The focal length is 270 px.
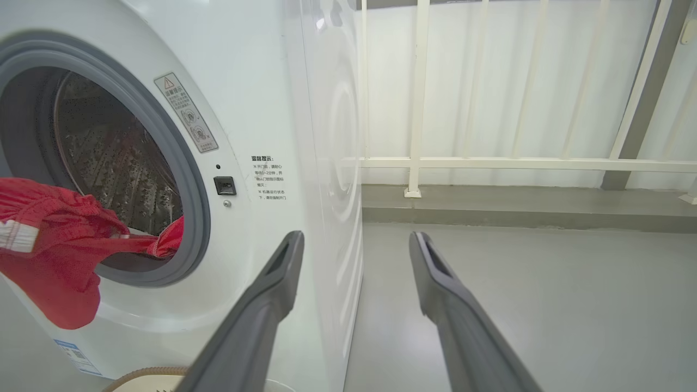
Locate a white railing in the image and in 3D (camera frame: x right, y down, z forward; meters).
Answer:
(489, 163), at (0.546, -0.118, 1.015)

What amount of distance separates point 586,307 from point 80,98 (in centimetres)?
115.4

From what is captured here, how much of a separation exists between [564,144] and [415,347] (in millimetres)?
959

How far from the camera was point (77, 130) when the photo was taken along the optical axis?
432 mm

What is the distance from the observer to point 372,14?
904 mm

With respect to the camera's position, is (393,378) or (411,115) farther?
(411,115)

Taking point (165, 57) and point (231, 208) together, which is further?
point (231, 208)

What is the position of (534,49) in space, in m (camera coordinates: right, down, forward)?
(0.636, -0.493, 0.879)

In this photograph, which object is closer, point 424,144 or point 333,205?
point 333,205

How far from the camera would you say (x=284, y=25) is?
0.206 m

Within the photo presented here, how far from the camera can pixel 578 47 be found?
0.867m

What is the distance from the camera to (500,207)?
3.308ft

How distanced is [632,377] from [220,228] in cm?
79.2

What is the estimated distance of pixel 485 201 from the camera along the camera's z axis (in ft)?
3.453

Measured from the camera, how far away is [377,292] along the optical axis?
73.8cm

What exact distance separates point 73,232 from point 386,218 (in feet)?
2.996

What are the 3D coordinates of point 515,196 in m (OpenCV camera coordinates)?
(0.687, 0.013, 1.074)

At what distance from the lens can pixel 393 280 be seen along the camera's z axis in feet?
2.549
